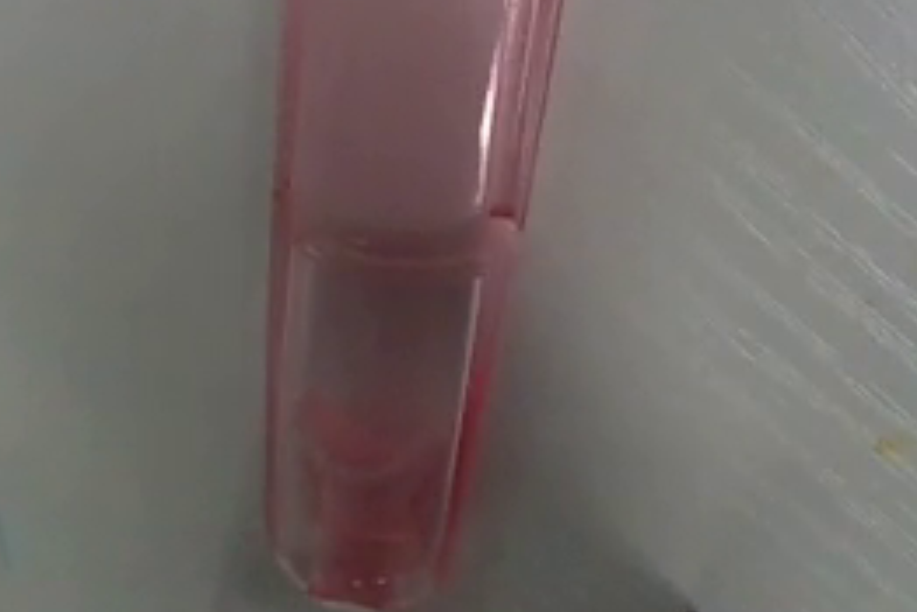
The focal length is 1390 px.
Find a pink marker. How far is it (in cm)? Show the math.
Pixel: (407, 225)
Edges: (281, 109), (539, 126)
Apparent size = √((539 − 281)² + (126 − 109)²) = 259 px
Physical size ≈ 2.5 cm
Distance from the camera = focal length × physical size / apparent size = 1390 × 2.5 / 259 = 13.4 cm
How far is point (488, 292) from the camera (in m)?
0.14
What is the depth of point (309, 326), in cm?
14.0
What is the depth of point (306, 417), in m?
0.14
